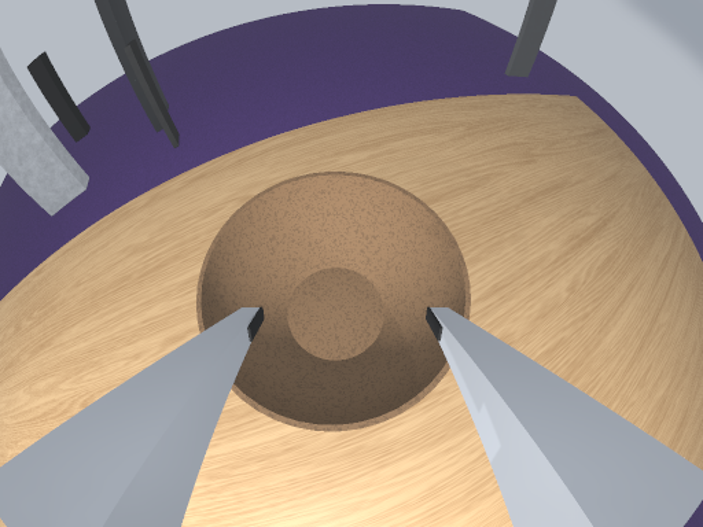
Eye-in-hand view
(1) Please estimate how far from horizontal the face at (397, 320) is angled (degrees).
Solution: 44
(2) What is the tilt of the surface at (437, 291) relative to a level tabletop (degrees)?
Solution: 64
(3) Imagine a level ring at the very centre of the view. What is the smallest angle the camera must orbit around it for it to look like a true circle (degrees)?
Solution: 26
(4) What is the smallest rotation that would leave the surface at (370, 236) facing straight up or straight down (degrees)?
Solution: 53
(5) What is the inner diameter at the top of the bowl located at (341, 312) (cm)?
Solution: 16.0
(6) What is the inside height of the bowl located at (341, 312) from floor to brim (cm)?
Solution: 7.0
